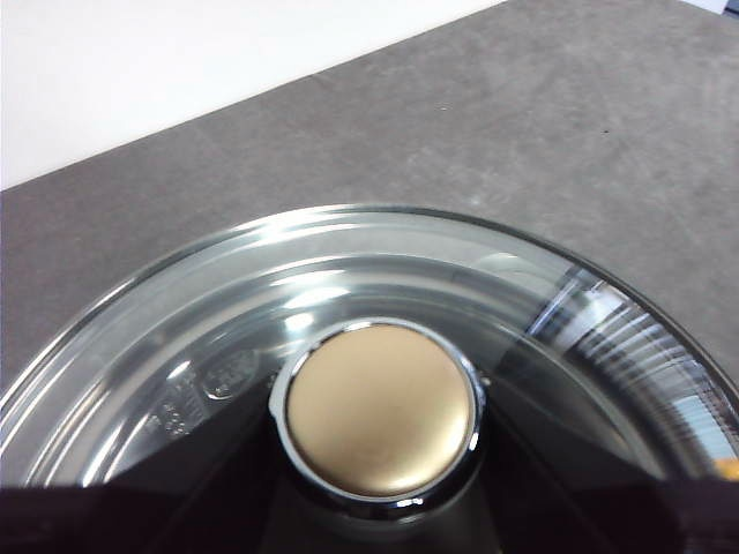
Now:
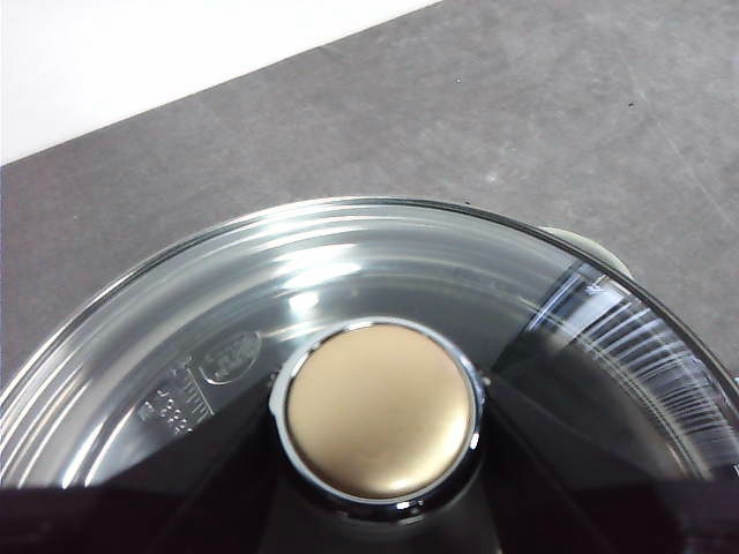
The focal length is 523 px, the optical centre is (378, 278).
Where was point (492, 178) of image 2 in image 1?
[475, 201]
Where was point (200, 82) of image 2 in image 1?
[197, 109]
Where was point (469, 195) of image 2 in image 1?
hidden
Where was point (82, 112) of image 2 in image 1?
[83, 138]
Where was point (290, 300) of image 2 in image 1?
[286, 317]
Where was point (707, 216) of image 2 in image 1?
[677, 237]
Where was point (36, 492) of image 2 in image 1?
on the gripper
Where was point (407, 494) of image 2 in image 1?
moved
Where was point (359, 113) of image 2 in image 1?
[350, 139]
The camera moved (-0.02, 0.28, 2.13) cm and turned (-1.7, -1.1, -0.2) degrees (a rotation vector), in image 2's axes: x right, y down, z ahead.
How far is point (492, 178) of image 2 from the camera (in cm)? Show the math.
Same point in image 1: (475, 201)
Lens distortion: small
Corrected for the turn = (475, 201) rotated by (1.7, 1.1, 0.2) degrees = (486, 185)
Parallax in y = 185 - 178 = 7 px, too small to triangulate
Depth by eye ≈ 45.0 cm
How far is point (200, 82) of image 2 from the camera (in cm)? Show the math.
Same point in image 1: (197, 109)
Lens distortion: small
Corrected for the turn = (197, 109) rotated by (1.7, 1.1, 0.2) degrees = (207, 92)
Parallax in y = 92 - 82 = 10 px
Pixels from centre = 92 - 278 = -186 px
Depth = (focal length × move down - pixels from centre × move ahead) / parallax = (523 × 0.28 - (-186) × 2.13) / 10 = (146.44 - (-396.18)) / 10 = 542.62 / 10 = 54.3 cm
